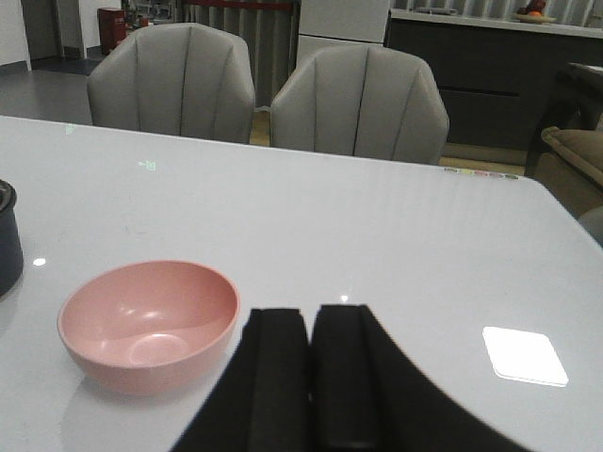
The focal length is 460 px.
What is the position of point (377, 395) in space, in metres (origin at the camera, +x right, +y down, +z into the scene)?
(0.013, 0.031, 0.079)

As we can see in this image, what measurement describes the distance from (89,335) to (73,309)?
2.4 cm

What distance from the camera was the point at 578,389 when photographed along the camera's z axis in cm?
40.4

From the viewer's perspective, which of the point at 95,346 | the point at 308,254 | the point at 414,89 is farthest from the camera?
the point at 414,89

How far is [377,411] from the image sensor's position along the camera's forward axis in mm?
76

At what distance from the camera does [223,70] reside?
1338 mm

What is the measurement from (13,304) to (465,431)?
0.477m

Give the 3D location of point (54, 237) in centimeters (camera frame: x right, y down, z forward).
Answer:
(-29.0, 2.7, 55.5)

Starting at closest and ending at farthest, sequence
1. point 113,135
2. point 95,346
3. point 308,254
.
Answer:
1. point 95,346
2. point 308,254
3. point 113,135

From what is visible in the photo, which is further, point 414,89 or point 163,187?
point 414,89

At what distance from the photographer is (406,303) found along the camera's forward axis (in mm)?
494

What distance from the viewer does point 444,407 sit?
0.075 metres

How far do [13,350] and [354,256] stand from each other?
36.3 cm

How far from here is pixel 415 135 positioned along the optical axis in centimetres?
124.4

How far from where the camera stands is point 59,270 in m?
0.495

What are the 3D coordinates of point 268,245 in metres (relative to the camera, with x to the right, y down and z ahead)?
(-0.037, 0.038, 0.581)

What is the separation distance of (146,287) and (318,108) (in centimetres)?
98.7

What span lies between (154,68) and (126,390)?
4.025ft

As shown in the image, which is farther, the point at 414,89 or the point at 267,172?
the point at 414,89

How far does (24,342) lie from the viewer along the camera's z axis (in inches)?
15.72

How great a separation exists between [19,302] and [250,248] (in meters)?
0.245

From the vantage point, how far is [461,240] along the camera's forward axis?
0.636 meters

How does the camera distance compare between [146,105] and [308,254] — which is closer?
[308,254]
